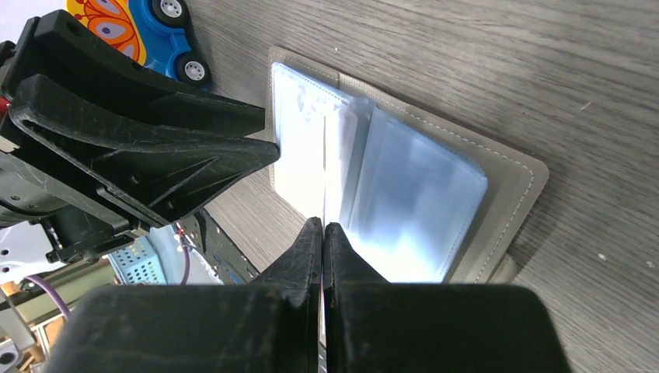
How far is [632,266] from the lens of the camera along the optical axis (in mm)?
107

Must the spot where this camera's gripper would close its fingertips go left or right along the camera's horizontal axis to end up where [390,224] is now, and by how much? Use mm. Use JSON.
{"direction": "right", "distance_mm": 33}

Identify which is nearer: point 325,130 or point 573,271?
point 573,271

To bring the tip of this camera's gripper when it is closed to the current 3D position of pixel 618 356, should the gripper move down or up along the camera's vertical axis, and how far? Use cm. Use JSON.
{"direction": "down", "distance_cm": 4.4}

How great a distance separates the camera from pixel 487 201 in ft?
0.443

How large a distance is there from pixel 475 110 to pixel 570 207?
1.82 inches

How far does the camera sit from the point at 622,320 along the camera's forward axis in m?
0.115

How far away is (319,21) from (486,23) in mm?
84

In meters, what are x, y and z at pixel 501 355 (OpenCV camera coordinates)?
(0.016, 0.015, 0.030)

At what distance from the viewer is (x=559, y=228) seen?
11.9 centimetres

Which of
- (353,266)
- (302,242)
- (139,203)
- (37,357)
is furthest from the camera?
(37,357)

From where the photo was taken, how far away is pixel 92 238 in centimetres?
39.1

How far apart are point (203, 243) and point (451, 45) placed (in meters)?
0.414

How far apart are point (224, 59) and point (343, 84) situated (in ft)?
0.402

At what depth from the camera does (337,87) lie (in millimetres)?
172

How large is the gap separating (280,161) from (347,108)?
71 millimetres

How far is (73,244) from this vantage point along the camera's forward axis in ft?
1.256

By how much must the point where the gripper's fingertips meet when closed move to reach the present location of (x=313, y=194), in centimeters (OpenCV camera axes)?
(-0.8, -1.3, 5.7)

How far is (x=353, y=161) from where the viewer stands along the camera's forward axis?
0.173 m

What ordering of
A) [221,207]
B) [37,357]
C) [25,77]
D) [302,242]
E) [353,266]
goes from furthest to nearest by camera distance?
[37,357]
[221,207]
[25,77]
[302,242]
[353,266]

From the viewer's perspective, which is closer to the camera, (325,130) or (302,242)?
(302,242)

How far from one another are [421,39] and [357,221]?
99 mm

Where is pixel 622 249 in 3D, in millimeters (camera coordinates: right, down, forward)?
(94, 20, 107)

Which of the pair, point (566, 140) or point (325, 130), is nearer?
point (566, 140)

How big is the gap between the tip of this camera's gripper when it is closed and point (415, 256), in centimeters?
4.9

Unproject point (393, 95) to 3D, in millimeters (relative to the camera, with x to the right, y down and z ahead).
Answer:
(28, -41, 150)

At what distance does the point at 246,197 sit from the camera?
0.311m
